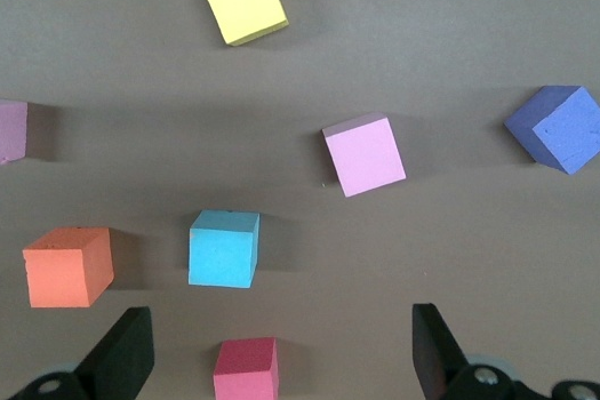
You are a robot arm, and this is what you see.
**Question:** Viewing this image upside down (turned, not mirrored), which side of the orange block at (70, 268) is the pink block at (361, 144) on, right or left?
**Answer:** Left

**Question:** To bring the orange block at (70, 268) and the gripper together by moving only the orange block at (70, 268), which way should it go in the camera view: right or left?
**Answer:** Right

